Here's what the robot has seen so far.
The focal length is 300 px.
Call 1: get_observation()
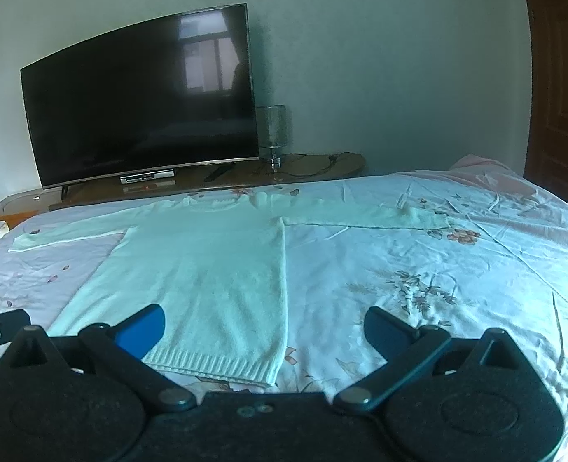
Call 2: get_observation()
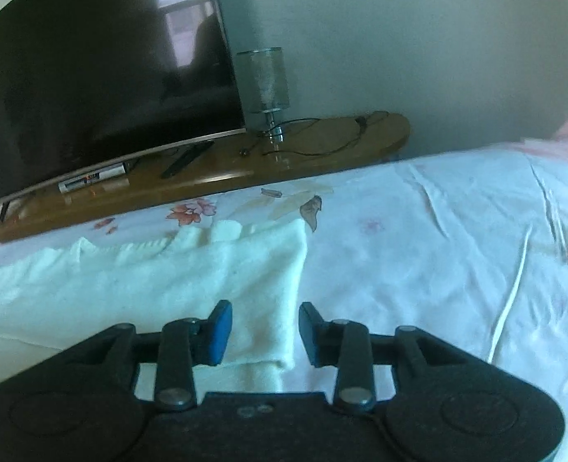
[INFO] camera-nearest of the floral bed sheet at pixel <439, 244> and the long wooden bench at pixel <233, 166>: The floral bed sheet
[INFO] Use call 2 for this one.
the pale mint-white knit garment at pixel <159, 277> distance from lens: 27cm
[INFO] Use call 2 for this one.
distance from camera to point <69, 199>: 82cm
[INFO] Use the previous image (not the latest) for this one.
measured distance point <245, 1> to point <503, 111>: 151cm
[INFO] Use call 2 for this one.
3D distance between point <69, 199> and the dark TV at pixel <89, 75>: 40cm
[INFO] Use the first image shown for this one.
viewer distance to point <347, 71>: 133cm
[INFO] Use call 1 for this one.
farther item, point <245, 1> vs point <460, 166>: Point <245, 1>
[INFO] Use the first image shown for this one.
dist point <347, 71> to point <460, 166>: 74cm
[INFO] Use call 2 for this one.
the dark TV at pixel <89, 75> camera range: 65cm
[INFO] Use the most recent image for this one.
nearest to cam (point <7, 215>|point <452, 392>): Point <452, 392>
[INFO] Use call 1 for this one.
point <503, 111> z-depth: 136cm
